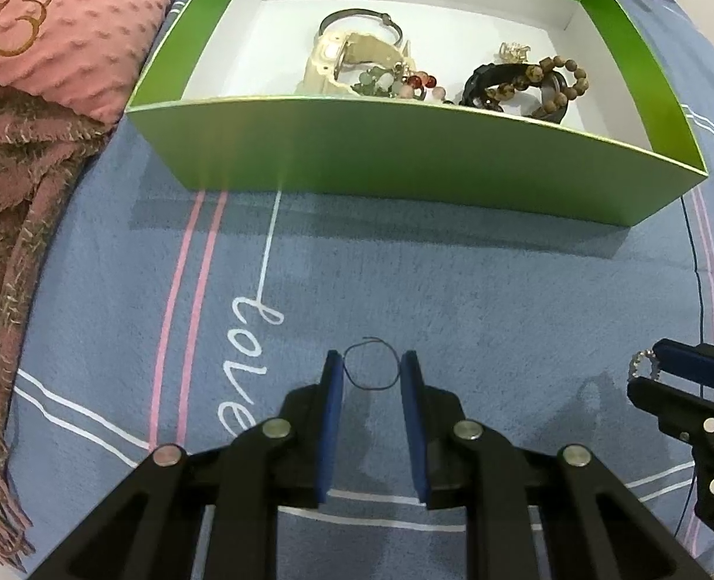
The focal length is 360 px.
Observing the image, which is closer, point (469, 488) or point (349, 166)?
point (469, 488)

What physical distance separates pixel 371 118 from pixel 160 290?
0.429ft

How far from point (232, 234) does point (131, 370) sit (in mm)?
89

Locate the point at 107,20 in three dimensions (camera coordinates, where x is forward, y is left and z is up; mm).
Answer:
(143, 169, 175)

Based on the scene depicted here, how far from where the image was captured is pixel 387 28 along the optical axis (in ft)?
0.684

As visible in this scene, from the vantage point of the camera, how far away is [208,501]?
65 millimetres

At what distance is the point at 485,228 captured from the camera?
17.5 cm

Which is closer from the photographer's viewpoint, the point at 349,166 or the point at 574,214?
the point at 349,166

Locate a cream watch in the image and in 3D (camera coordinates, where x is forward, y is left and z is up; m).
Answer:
[340,58], at (0.158, 0.009, 0.118)

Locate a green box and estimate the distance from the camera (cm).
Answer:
(417, 155), 13.9 cm

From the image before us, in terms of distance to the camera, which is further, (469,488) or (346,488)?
(346,488)

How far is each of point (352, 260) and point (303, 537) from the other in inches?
5.35

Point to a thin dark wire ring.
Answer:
(369, 366)

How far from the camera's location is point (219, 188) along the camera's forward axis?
176 millimetres

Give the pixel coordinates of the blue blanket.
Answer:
(428,296)

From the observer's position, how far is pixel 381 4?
215 millimetres

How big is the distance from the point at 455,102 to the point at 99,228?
0.228 metres

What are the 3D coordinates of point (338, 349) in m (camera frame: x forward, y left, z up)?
(0.161, 0.008, -0.027)

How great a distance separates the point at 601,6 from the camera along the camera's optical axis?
15.9 cm

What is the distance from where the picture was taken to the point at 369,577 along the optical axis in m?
0.133

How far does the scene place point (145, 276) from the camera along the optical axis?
0.167 m
